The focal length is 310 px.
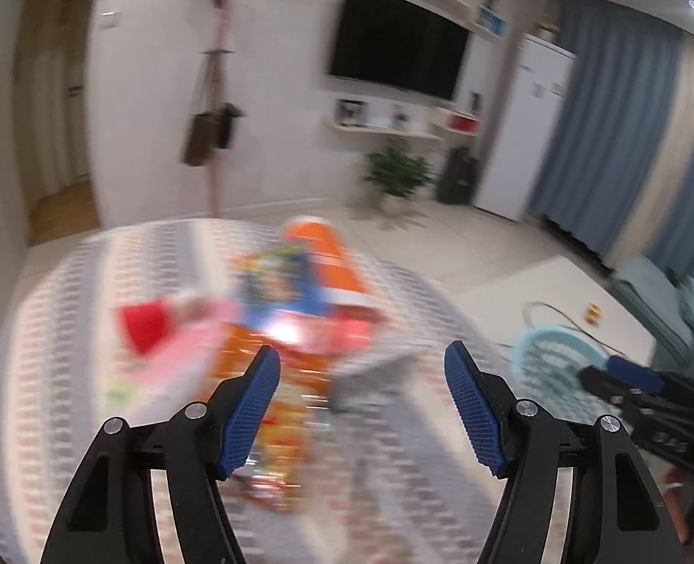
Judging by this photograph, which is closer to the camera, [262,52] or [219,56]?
[219,56]

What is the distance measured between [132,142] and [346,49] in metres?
1.27

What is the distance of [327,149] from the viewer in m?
1.81

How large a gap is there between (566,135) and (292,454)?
3.02m

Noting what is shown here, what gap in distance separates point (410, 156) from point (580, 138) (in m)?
1.60

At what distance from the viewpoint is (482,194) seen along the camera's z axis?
244.6 centimetres

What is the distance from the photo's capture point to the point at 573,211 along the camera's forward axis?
7.052 ft

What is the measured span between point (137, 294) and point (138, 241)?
95mm

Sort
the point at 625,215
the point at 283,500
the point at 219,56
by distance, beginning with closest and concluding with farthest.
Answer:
the point at 283,500
the point at 219,56
the point at 625,215

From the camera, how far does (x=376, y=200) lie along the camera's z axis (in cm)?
221.0

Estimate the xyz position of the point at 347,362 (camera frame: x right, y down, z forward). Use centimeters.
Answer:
(0.0, 5.0, 18.6)

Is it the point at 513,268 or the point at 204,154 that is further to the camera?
the point at 513,268

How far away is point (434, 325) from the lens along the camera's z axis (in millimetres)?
294

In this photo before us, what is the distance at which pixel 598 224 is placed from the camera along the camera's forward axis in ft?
6.42

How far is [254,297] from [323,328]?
5.2 cm

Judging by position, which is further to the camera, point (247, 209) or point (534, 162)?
point (534, 162)

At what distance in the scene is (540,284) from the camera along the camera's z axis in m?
1.03

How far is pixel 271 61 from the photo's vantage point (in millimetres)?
1287

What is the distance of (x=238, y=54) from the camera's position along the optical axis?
3.846 feet

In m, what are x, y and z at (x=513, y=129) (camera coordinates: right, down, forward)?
(1.355, -1.254, 2.017)

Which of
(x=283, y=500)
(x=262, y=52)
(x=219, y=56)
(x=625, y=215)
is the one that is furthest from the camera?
(x=625, y=215)

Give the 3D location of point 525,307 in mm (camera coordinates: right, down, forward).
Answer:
(597, 92, 903)

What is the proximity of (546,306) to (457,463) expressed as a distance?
3.169 ft
